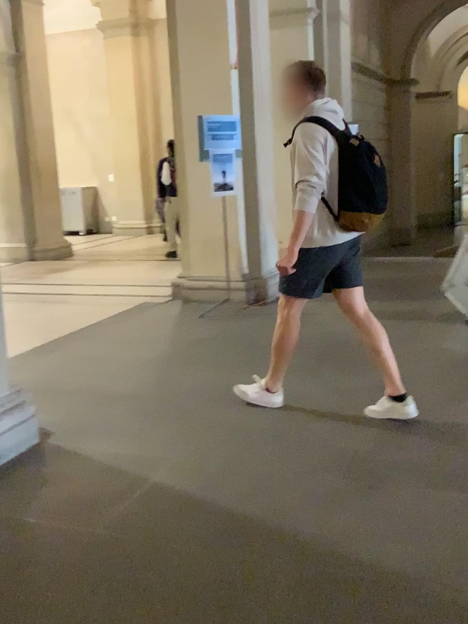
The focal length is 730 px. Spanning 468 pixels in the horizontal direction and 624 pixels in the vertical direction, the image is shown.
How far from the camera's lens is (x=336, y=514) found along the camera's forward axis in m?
2.93

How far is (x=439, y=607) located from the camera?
2.33m

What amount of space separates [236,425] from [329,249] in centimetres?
106

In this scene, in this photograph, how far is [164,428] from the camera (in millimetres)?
3935

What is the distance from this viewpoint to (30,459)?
11.9ft

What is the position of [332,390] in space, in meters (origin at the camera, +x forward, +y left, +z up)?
(4.45, -0.59, -0.47)

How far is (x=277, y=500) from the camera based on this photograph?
121 inches

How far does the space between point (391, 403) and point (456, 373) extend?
90 cm

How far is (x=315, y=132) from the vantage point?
12.1 feet

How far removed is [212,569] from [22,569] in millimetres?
677

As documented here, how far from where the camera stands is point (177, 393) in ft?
14.7

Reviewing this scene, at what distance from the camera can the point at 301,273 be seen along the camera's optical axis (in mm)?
3916

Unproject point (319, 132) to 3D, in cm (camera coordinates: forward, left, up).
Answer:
(366, -43, 91)

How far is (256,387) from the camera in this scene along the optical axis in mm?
4261

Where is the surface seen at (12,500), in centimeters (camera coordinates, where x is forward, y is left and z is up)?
(319, 95, -81)

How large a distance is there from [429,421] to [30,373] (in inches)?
103
